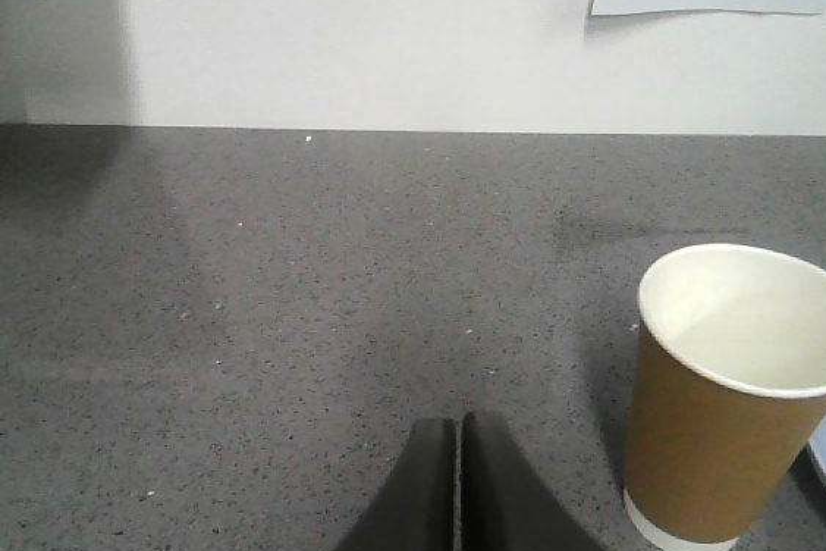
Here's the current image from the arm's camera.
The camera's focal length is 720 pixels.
[INFO] the cup @ 754,337 grasp width (cm): 7.5
[INFO] physical length of the cup @ 754,337 (cm): 13.8
[INFO] the cup @ 754,337 z-depth (cm): 32.7
